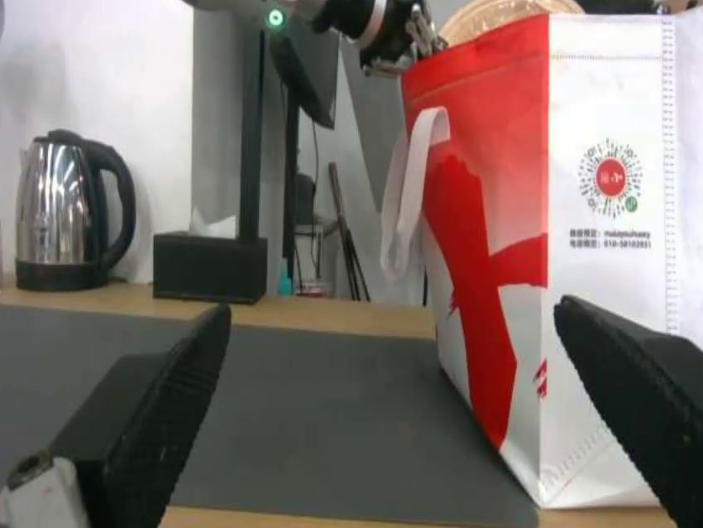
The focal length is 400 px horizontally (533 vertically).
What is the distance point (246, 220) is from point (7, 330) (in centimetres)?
47.5

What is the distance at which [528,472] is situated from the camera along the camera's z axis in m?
0.308

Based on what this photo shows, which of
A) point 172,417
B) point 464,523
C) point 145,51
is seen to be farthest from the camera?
point 145,51

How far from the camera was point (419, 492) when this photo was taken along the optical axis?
31.2 centimetres

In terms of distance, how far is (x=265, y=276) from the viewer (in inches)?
34.77

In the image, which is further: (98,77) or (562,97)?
(98,77)

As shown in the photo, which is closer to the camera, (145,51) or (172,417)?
(172,417)

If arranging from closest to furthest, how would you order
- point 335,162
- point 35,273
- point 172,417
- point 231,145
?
point 172,417 → point 35,273 → point 231,145 → point 335,162

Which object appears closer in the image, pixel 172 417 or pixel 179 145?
pixel 172 417

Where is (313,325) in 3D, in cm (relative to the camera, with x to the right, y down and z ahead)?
(-6.5, 8.4, 72.1)

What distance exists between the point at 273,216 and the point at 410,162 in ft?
3.139

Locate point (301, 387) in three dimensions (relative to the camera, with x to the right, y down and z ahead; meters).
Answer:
(-0.058, 0.110, 0.477)

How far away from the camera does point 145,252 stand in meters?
0.923

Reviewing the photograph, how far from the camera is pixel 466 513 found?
0.957ft

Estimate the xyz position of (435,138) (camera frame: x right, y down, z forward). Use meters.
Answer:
(0.076, -0.083, 0.360)

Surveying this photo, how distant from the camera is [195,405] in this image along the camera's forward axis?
0.326 ft

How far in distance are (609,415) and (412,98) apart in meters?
0.314

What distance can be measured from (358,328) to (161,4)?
0.662 metres

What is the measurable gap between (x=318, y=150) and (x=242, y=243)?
92.15 inches

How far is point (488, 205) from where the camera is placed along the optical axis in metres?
0.327

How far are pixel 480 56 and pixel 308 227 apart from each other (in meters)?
1.806

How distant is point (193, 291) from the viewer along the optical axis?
0.805 meters

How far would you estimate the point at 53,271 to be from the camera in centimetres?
77.9
